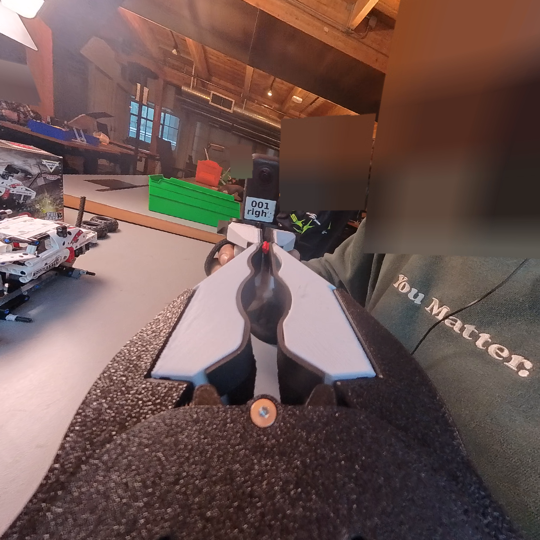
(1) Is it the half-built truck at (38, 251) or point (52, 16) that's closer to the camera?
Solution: the half-built truck at (38, 251)
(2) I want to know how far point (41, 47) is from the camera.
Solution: 282.7 cm
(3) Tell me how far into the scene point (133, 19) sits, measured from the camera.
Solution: 380.0 cm
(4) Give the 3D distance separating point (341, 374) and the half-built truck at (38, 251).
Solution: 36.3 cm
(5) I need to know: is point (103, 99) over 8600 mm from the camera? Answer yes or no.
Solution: no
